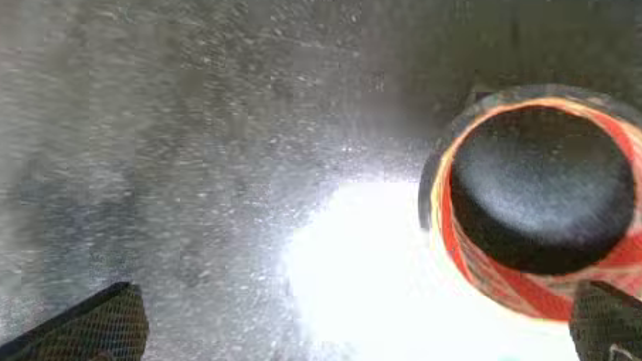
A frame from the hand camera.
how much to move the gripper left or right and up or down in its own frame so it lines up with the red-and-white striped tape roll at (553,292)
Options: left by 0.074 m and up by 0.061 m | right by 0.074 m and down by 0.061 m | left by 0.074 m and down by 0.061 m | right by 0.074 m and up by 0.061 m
right by 0.074 m and down by 0.061 m

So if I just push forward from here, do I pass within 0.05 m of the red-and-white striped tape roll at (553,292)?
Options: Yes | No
No

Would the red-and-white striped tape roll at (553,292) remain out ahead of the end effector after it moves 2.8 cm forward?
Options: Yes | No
Yes

